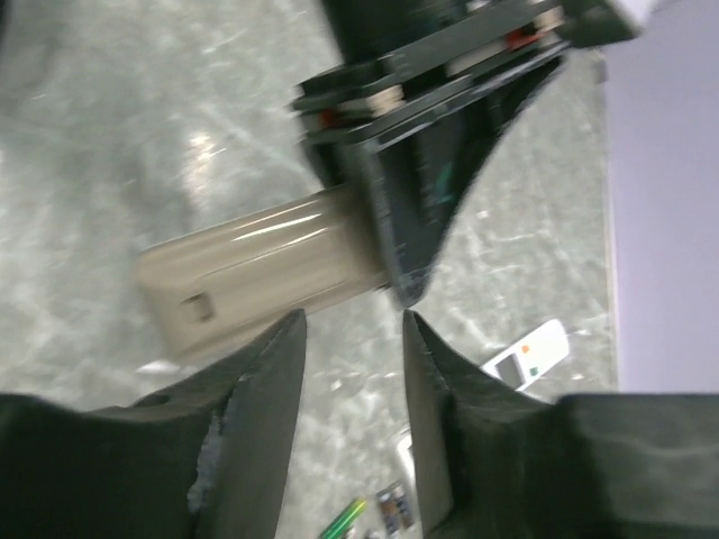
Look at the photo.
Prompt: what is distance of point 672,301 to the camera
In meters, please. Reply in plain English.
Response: From the lens, point 672,301 is about 0.602 m away.

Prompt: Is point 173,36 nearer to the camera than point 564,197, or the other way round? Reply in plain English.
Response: Point 564,197 and point 173,36 differ in depth, and the closer of them is point 173,36.

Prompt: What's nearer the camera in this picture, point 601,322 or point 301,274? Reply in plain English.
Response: Of the two, point 601,322 and point 301,274, the one nearest the camera is point 301,274.

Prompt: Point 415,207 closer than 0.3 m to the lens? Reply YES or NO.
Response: YES.

